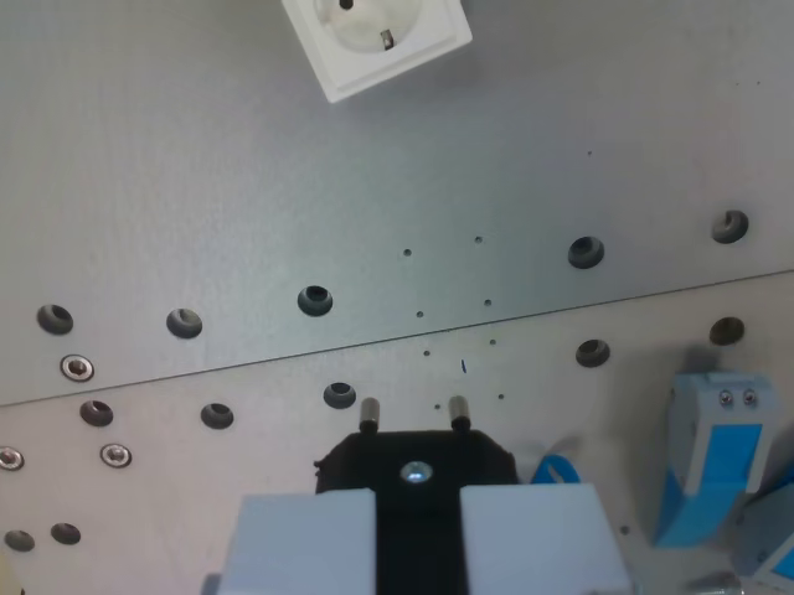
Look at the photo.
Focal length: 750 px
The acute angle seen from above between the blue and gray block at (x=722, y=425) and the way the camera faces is 2°.
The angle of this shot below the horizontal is 63°.
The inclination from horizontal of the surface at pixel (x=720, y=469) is 3°.
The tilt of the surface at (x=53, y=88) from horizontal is 0°.
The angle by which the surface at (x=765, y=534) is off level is 80°.
